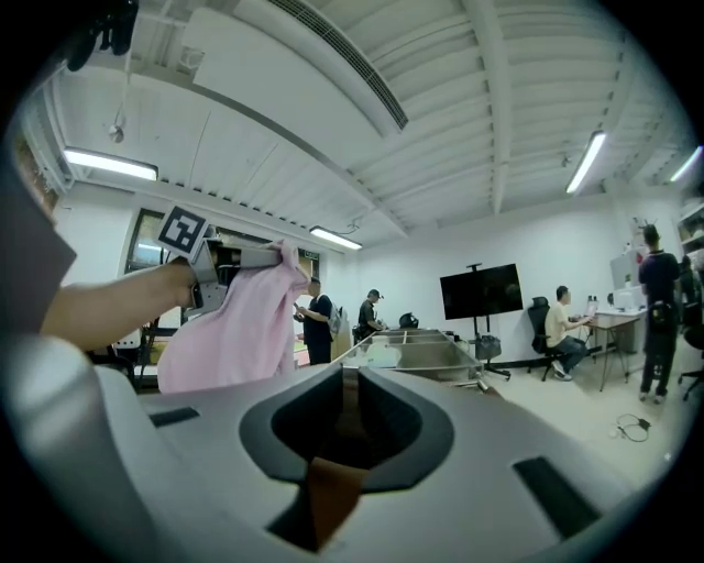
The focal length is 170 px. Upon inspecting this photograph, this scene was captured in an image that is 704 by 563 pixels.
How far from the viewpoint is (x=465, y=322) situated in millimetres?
2600

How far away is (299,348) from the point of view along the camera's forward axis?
3127 mm

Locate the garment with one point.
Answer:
(226, 323)

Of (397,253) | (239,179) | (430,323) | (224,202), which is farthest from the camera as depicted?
(397,253)

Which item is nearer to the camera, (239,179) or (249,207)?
(239,179)

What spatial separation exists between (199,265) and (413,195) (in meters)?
2.808

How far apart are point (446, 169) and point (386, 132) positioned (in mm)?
1224

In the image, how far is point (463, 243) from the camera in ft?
9.041

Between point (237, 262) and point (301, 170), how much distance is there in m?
2.088

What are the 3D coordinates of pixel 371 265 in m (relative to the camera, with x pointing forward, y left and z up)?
(3.911, -0.473, 0.359)

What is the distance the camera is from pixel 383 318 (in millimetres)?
3560

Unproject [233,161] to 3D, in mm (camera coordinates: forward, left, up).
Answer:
(1436, 1351, 1379)

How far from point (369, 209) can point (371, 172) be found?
29.54 inches

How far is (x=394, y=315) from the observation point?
134.94 inches

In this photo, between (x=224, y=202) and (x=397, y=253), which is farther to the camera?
(x=397, y=253)

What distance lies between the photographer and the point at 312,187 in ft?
6.872

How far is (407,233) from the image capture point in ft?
11.198

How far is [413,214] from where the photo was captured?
2.933m
